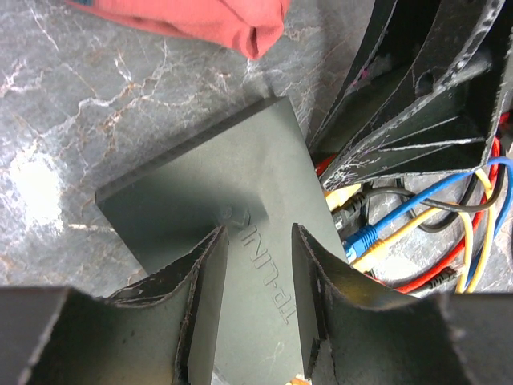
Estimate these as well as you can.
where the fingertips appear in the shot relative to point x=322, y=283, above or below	above
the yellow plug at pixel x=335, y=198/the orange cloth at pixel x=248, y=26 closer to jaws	the yellow plug
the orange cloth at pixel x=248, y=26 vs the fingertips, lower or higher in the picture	higher
